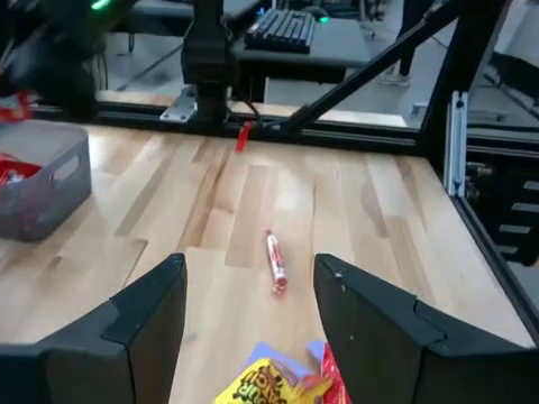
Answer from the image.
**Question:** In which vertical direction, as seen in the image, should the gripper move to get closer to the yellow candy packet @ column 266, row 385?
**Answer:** down

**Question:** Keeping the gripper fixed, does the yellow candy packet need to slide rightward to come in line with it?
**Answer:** no

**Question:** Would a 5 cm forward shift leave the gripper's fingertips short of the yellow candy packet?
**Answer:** yes

